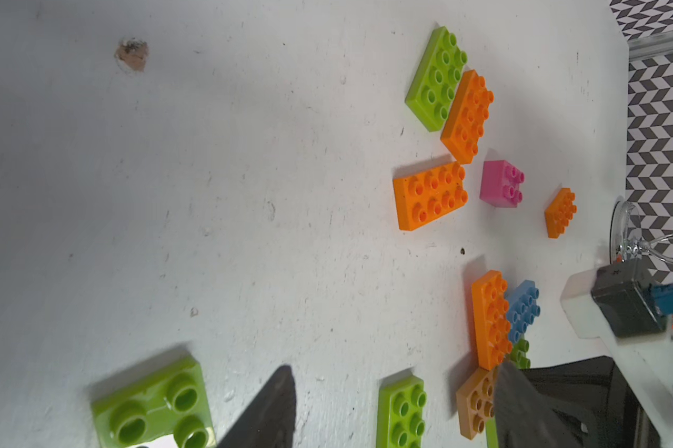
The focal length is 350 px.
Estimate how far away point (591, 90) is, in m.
0.527
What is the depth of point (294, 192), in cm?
17.5
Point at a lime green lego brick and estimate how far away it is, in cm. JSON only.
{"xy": [153, 418], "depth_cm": 12.2}
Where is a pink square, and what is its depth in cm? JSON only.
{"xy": [500, 175], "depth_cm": 29.1}
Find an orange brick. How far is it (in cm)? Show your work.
Pixel: (469, 114)
Edge pixels: (455, 157), (480, 76)
Span in the image = sqrt((480 - 455)**2 + (157 - 76)**2) = 85 px
Actual span ~ 6.4 cm
Depth = focal length * actual span / span in the image = 350 * 6.4 / 85 = 26.4 cm
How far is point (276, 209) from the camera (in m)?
0.168
